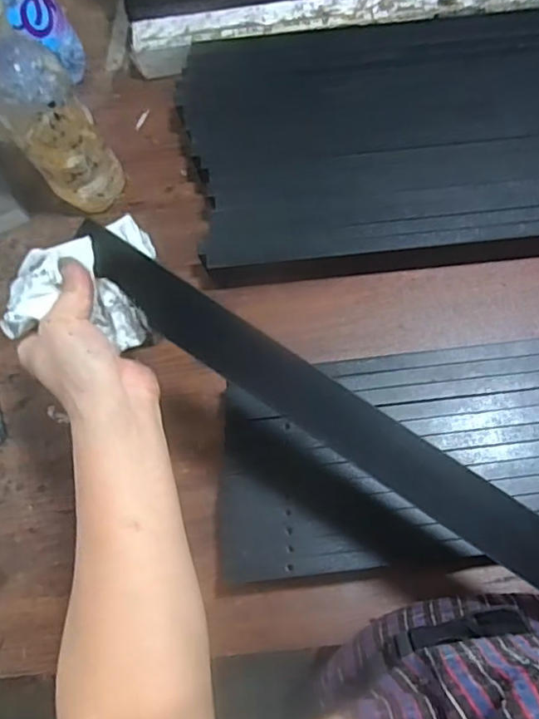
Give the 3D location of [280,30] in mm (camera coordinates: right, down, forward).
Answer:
(23, -338, 663)

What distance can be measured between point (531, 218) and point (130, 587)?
0.48 meters

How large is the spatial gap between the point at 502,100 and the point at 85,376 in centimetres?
48.8

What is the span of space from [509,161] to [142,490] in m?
0.46

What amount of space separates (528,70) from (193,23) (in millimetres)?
356

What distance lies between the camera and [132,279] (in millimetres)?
433

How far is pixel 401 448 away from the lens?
374 mm

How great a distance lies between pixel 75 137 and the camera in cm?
57.5

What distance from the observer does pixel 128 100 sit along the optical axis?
709 millimetres

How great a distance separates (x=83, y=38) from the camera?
0.74 metres

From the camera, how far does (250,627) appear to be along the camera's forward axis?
0.49m

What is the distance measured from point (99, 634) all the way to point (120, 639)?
0.01m

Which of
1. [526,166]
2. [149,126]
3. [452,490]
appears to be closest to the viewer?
[452,490]

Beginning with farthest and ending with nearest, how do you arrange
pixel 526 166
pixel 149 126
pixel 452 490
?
pixel 149 126
pixel 526 166
pixel 452 490

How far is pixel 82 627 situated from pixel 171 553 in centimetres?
6.2

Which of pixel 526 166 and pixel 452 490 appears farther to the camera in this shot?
pixel 526 166

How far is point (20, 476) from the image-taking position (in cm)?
57.9

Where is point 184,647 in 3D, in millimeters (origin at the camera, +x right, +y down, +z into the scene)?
(-48, 174, 331)

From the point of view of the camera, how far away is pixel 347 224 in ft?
1.91

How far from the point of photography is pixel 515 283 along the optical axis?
1.827 feet

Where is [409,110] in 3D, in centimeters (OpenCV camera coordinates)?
(14.9, -24.4, 59.8)
